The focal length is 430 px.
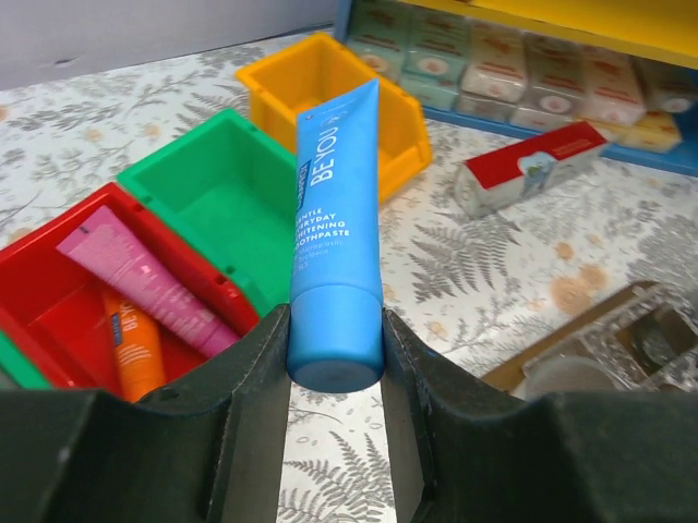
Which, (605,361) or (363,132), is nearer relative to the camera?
(363,132)

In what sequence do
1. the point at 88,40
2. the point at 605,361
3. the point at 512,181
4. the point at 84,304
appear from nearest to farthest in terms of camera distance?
the point at 605,361
the point at 84,304
the point at 512,181
the point at 88,40

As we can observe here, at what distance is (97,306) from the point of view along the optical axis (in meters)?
0.354

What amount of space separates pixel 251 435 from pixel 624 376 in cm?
28.6

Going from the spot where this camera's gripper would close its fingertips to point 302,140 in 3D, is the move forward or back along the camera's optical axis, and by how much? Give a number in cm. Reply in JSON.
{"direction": "forward", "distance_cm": 3.5}

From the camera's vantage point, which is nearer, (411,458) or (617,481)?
(617,481)

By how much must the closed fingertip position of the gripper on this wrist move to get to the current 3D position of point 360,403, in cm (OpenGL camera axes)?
(1.8, -9.6, -20.2)

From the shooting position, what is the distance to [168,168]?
1.173ft

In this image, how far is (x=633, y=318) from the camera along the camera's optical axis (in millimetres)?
299

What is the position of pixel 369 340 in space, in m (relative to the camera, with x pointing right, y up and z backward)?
(0.008, -0.021, -0.118)

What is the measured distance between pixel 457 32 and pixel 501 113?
111 millimetres

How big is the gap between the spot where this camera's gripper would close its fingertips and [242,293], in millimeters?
167

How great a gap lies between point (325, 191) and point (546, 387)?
0.198 meters

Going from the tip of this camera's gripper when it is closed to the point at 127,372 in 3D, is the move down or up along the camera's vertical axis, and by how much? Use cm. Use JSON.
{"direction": "down", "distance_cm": 5.7}

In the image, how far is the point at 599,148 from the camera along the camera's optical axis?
483 millimetres

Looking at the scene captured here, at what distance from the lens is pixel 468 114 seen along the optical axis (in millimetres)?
520

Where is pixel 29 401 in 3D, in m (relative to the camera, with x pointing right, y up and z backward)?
(-0.024, -0.011, -0.033)

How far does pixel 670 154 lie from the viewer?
0.544 metres

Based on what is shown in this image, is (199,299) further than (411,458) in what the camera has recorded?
Yes

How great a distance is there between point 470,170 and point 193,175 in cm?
27.0

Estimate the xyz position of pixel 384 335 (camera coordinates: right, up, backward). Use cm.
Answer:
(1.3, -2.1, -12.7)

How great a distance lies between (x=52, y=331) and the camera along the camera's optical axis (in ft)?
1.106

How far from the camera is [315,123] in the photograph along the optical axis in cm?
19.0

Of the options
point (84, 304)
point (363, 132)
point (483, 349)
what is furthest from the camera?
point (483, 349)

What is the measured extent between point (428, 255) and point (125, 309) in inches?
10.95

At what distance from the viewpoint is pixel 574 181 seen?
0.513m

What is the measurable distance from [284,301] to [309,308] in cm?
26.4
